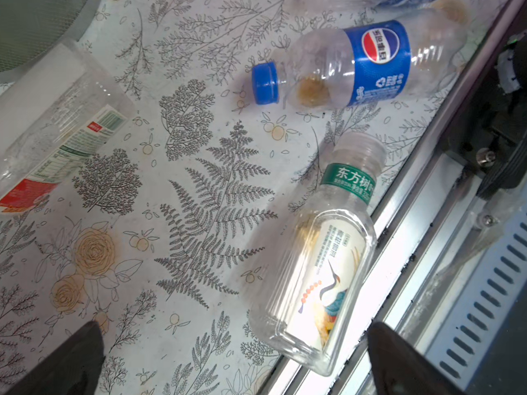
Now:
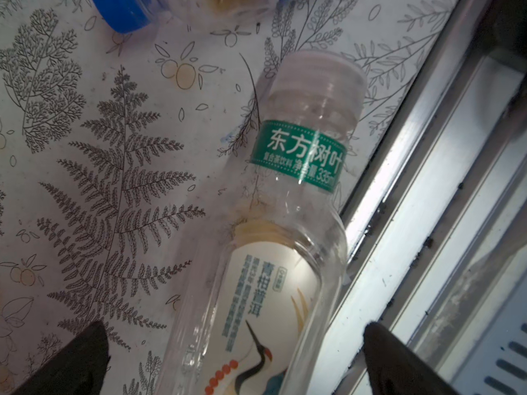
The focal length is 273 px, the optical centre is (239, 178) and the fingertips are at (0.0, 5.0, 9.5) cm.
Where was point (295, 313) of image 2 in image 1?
[353, 259]
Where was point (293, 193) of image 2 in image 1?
[351, 200]
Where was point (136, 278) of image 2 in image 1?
[223, 254]
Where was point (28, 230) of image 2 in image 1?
[152, 210]
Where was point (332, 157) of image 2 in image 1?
[370, 186]
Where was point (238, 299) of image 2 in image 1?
[324, 247]
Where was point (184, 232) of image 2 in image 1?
[261, 227]
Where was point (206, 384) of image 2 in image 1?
[304, 292]
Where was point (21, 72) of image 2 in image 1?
[174, 111]
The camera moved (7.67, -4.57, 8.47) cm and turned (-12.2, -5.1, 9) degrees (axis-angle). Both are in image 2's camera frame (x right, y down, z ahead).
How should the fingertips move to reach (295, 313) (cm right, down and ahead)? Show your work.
Match in image 1: (353, 259)
Lens distortion: small
With the camera's turn undone = (353, 259) rotated by (12.2, 5.1, -9) degrees = (385, 180)
Parallax in y = 180 − 313 = -133 px
Pixels from centre = 180 − 178 = 2 px
Depth = (focal length × move down − pixels from centre × move ahead) ÷ parallax = (273 × (-4.57) − 2 × 8.47) ÷ (-133) = (-1247.61 − 16.94) ÷ (-133) = -1264.55 ÷ (-133) = 9.5 cm
Right of the camera ≈ 2.0 cm
Down from the camera ≈ 4.4 cm
From the fingertips = (right, down, depth) − fingertips = (2.0, 4.4, 9.5) − (0.0, 5.0, 9.5) = (2.0, -0.6, 0.0) cm
Would the fingertips close on that exact spot? yes
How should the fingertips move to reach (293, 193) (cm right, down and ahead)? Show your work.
Match in image 1: (351, 200)
Lens distortion: small
With the camera's turn undone = (351, 200) rotated by (12.2, 5.1, -9) degrees = (380, 121)
Parallax in x = 380 − 293 = 87 px
Pixels from centre = 380 − 239 = 141 px
Depth = (focal length × move right − pixels from centre × move ahead) ÷ parallax = (273 × 7.67 − 141 × 8.47) ÷ 87 = (2093.91 − 1194.27) ÷ 87 = 899.64 ÷ 87 = 10.3 cm
Right of the camera = (x − centre x) × depth ÷ focal length = (293 − 239) × 10.3 ÷ 273 = 2.0 cm
Down from the camera = (y − centre y) × depth ÷ focal length = (193 − 178) × 10.3 ÷ 273 = 0.6 cm
From the fingertips = (right, down, depth) − fingertips = (2.0, 0.6, 10.3) − (0.0, 5.0, 9.5) = (2.0, -4.4, 0.8) cm
Would the fingertips close on that exact spot? no
